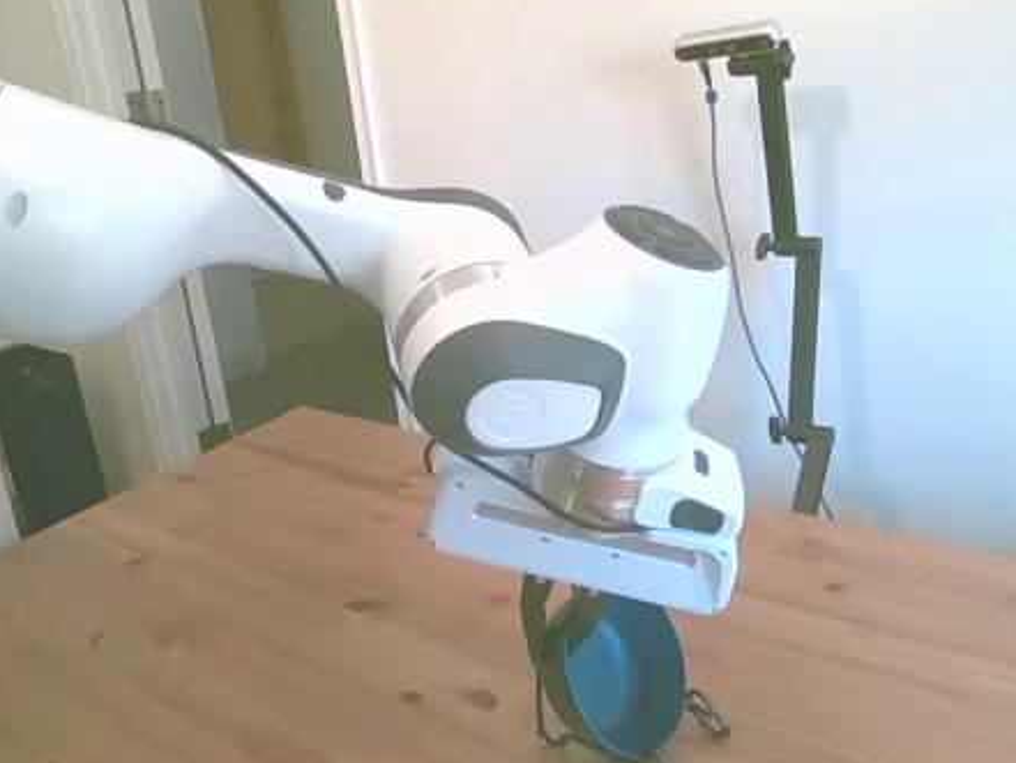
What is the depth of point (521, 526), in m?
0.574
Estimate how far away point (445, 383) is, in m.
0.444
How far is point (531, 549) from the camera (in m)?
0.581
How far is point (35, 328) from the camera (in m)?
0.381
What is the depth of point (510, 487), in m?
0.560
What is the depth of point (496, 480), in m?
0.560
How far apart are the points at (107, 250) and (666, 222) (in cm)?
28.0
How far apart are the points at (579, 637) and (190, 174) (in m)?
0.406
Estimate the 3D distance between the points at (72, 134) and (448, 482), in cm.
30.9
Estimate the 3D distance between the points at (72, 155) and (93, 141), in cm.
1.5
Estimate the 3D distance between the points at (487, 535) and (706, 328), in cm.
20.8
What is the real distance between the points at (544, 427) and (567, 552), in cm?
15.3
